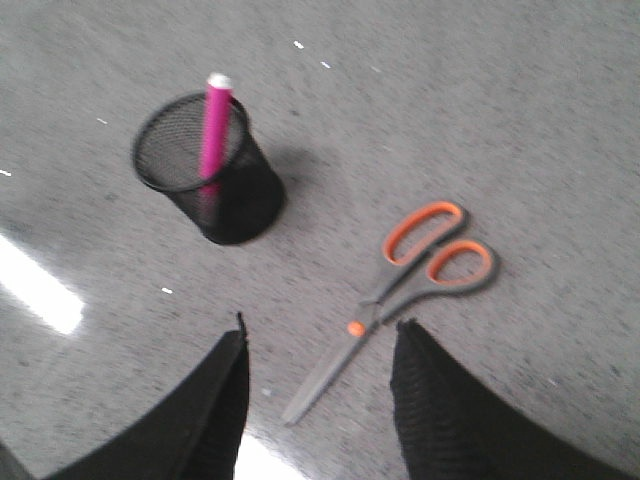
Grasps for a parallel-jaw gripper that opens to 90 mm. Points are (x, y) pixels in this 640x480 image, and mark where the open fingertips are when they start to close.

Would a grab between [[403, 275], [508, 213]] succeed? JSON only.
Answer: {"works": false, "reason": "finger_hits_object"}

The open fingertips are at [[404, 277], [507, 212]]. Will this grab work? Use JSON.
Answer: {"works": false, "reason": "finger_hits_object"}

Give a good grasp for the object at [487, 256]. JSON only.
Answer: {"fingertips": [[399, 217], [460, 308]]}

